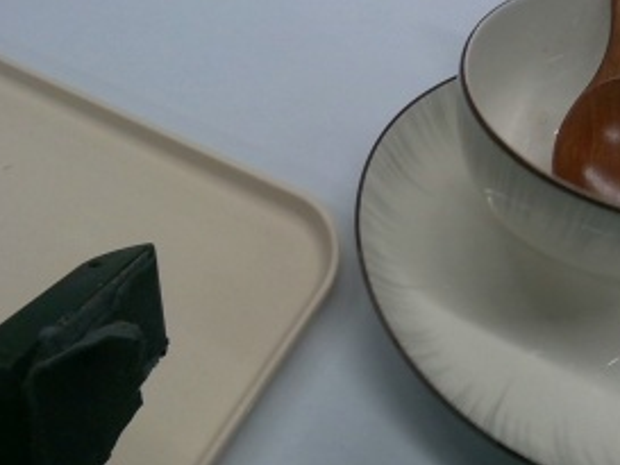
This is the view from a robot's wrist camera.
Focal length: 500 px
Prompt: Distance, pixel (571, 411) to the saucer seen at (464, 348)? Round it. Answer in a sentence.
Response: Measured point to point, pixel (571, 411) and the saucer seen at (464, 348) are 0.04 metres apart.

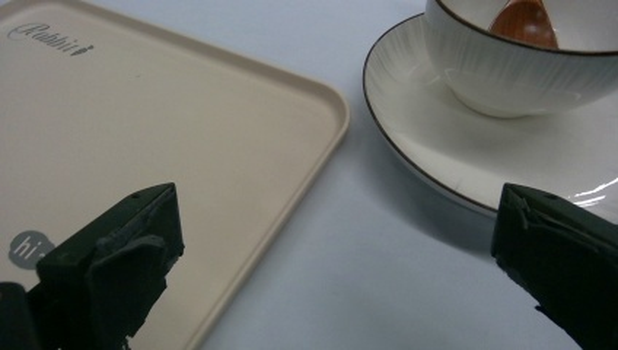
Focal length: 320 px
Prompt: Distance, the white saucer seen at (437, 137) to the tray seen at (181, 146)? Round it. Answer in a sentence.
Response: Measured point to point, the white saucer seen at (437, 137) and the tray seen at (181, 146) are 0.17 metres apart.

